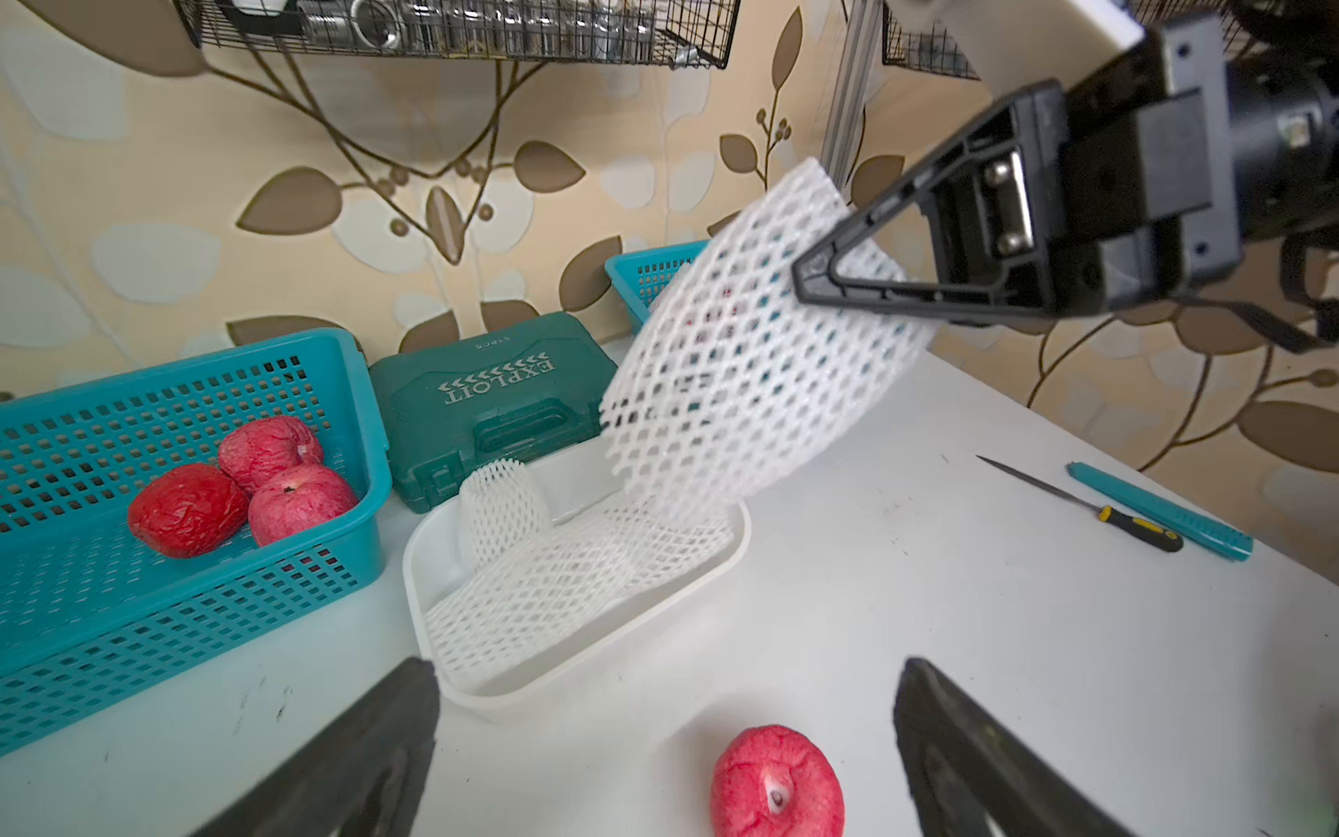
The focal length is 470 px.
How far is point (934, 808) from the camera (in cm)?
8.2
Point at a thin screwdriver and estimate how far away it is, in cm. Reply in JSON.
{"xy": [1146, 530], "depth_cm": 44.0}
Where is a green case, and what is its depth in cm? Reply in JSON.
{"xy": [495, 396], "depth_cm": 47.7}
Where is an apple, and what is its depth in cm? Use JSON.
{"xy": [774, 780], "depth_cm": 26.1}
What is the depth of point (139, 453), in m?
0.418
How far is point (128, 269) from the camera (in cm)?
38.8
